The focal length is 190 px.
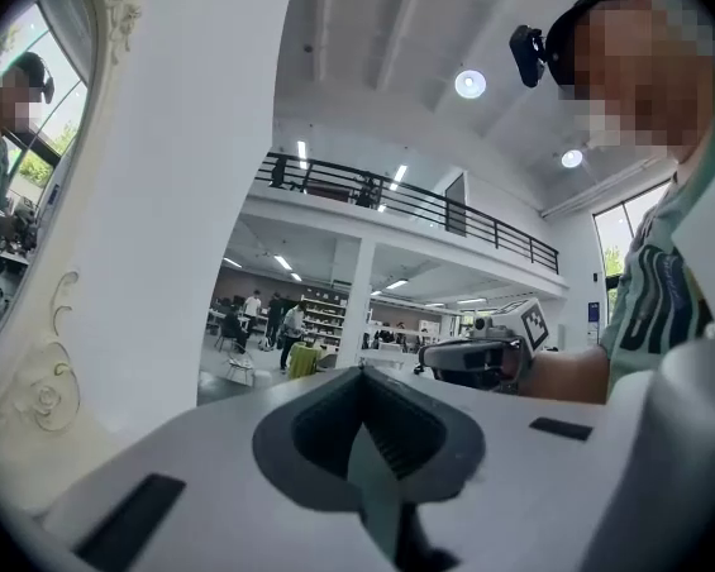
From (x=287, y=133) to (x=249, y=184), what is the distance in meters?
4.892

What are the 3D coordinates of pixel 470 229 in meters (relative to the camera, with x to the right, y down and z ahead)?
(2.289, -1.126, 3.453)

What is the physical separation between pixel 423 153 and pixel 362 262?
3191 millimetres

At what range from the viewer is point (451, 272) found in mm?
3644

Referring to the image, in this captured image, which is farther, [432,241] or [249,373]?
[432,241]

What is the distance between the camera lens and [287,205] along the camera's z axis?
2648 mm

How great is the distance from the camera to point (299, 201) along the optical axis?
2617mm

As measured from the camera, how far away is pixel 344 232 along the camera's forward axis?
2738mm

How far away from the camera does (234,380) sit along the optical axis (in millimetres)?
2244

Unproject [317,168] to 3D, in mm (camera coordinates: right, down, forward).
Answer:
(-760, -2189, 3170)

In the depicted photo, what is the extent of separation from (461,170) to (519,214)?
6.439 feet

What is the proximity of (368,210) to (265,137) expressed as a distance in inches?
84.63

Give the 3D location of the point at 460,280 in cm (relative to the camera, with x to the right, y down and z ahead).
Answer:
(231.3, -11.3, 401.4)

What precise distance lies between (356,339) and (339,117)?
4519 mm

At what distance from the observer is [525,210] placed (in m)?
3.978

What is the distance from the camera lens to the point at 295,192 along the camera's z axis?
2.635 metres

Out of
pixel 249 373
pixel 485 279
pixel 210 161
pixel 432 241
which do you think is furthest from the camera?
pixel 485 279

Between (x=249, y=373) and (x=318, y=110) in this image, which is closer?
(x=249, y=373)

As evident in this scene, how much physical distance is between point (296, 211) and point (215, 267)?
7.356 ft

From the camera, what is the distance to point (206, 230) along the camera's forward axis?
56.7cm

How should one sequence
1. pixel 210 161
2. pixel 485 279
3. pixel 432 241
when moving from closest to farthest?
pixel 210 161 < pixel 432 241 < pixel 485 279

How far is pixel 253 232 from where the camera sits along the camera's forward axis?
3.443 m

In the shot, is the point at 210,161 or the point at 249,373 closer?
the point at 210,161
